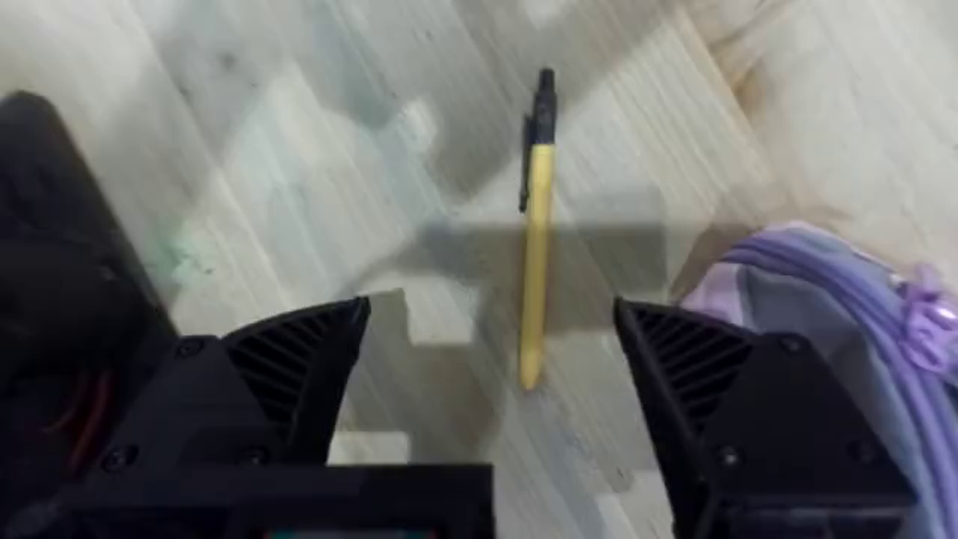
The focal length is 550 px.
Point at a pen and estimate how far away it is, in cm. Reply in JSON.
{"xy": [533, 225], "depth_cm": 25.2}
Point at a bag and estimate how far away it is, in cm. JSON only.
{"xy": [810, 313], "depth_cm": 19.0}
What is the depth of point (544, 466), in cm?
26.2
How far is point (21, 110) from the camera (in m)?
0.265
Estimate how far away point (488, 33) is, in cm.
25.7
